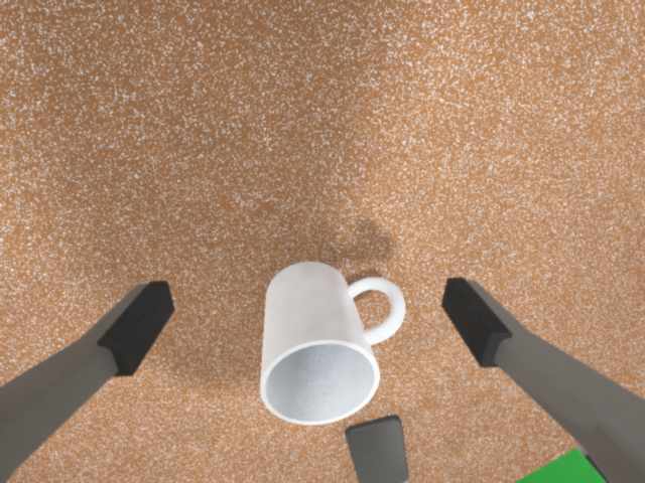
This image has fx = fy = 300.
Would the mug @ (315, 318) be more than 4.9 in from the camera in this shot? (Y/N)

Y

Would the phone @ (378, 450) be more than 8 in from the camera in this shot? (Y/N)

Y

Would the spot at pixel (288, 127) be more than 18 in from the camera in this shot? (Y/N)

N

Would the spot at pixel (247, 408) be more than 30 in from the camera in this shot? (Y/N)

N

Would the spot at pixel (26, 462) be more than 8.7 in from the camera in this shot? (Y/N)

Y

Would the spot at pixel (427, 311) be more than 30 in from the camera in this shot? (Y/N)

N

